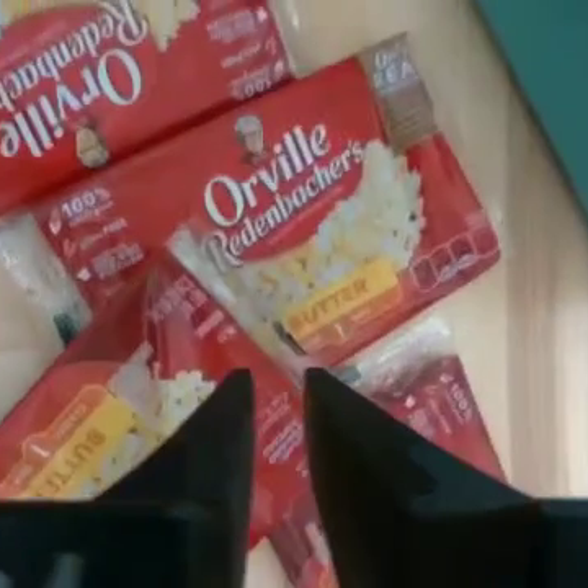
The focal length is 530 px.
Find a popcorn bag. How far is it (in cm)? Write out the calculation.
Position in the image: (314, 188)
Edge pixels: (193, 130), (297, 350)
Span in pixels = sqrt((297 - 193)**2 + (350 - 130)**2) = 243 px
True span ~ 8.8 cm
Depth = focal length * true span / span in pixels = 530 * 8.8 / 243 = 19.2 cm
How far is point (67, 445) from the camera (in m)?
0.173
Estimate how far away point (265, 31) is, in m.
0.187
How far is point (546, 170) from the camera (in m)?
0.241
